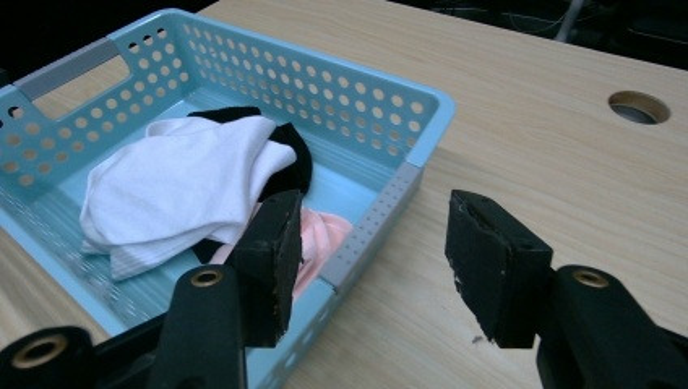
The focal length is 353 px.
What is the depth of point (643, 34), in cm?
80.9
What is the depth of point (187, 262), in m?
0.25
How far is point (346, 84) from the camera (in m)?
0.26
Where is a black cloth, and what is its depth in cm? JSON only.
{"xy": [300, 164], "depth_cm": 27.8}
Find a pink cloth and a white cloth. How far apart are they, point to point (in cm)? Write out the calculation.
Pink cloth: at (320, 235), depth ~ 23.6 cm
White cloth: at (174, 187), depth ~ 24.4 cm
Difference in the image plane ~ 10.7 cm
Depth difference = 24.4 - 23.6 = 0.8 cm
Straight-line distance = sqrt(difference in the image plane**2 + depth difference**2) = sqrt(10.7**2 + 0.8**2) = 10.7 cm
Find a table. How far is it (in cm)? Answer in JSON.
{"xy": [520, 105], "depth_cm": 33.8}
